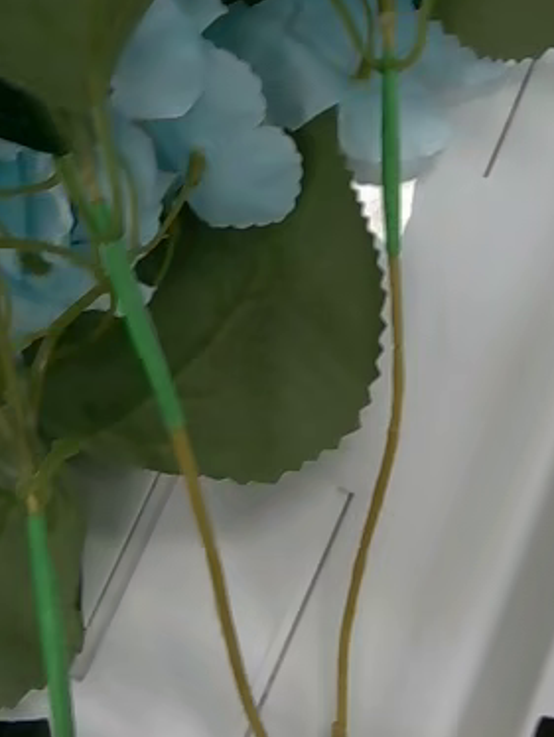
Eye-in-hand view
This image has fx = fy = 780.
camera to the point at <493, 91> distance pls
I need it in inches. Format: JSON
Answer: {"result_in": 9.3}
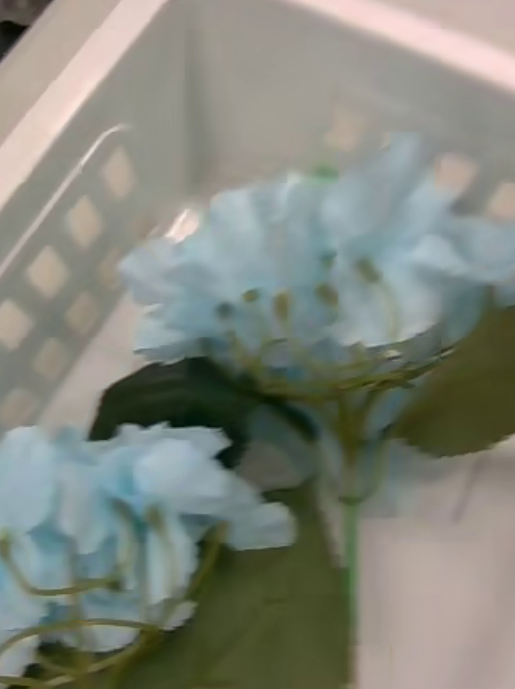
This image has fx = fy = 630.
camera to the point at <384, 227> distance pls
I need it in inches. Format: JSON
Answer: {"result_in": 7.1}
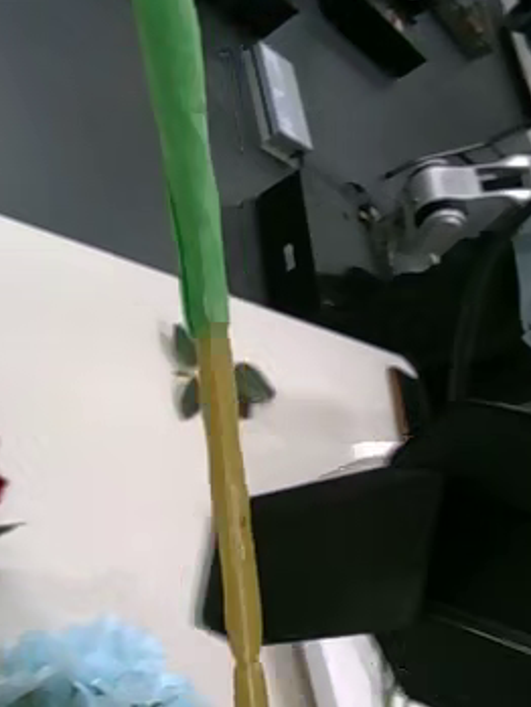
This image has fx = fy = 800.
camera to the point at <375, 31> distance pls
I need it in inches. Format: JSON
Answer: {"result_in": 146.3}
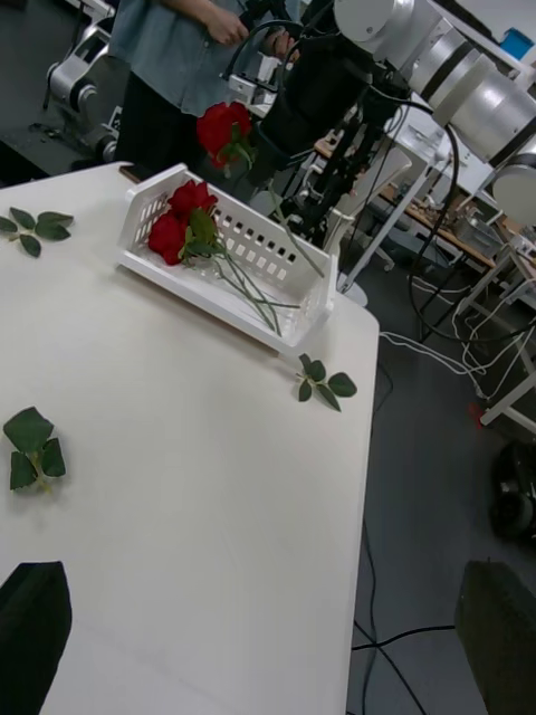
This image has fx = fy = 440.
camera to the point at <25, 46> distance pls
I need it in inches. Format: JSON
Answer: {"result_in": 137.9}
